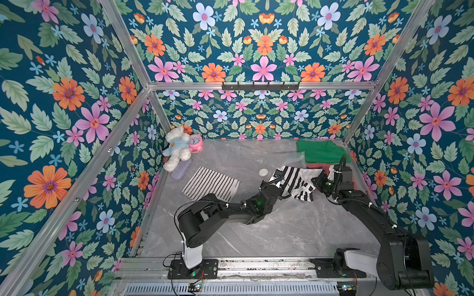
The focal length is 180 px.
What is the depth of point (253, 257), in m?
0.779
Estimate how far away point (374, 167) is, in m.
1.006
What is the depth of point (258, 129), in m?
1.198
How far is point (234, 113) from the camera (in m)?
1.111
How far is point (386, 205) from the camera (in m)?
0.916
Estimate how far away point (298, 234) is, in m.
0.844
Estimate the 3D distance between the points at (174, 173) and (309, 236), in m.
0.778
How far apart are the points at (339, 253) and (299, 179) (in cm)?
38.6
